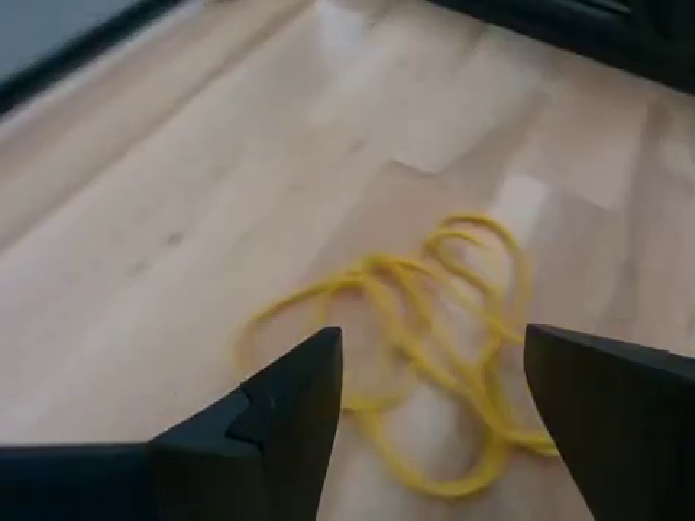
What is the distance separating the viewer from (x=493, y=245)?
0.534ft

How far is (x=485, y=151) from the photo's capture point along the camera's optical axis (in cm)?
18.9

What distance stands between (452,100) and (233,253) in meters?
0.119

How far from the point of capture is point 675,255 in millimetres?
161

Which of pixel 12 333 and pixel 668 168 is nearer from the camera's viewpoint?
pixel 12 333

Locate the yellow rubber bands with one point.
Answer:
[422, 340]

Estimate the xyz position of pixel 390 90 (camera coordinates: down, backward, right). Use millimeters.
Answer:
(-76, -210, 20)

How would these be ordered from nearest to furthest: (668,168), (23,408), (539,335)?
(539,335) → (23,408) → (668,168)

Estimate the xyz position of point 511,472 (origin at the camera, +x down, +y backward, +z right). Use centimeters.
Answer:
(5.7, -12.2, 4.4)

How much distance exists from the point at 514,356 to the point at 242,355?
0.082m

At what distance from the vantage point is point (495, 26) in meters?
0.241

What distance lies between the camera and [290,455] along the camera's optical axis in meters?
0.066

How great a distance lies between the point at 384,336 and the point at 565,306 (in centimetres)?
6.2

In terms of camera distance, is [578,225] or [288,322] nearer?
[288,322]

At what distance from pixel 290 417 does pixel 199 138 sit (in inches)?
6.02

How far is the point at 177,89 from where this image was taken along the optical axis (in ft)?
0.680

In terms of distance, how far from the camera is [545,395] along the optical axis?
0.091 metres

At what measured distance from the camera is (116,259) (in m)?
0.159
